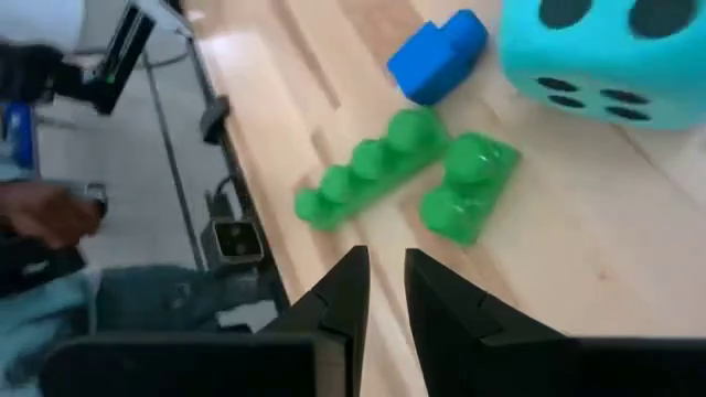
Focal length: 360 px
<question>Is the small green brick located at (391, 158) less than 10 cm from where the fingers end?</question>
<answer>No.</answer>
